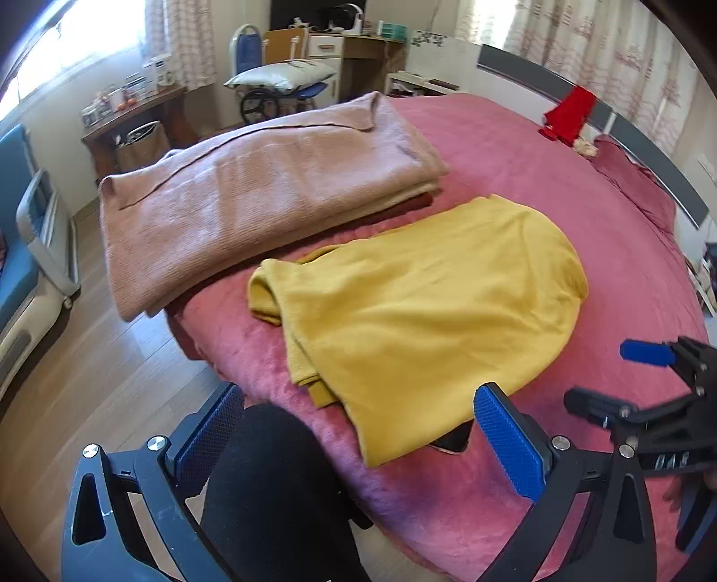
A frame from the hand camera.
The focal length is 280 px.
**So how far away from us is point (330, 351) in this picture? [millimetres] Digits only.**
215

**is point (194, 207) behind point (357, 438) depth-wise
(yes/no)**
Yes.

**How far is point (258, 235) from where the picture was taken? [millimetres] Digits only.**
281

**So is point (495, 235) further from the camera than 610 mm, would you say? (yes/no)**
No.

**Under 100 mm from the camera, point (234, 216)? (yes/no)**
No.

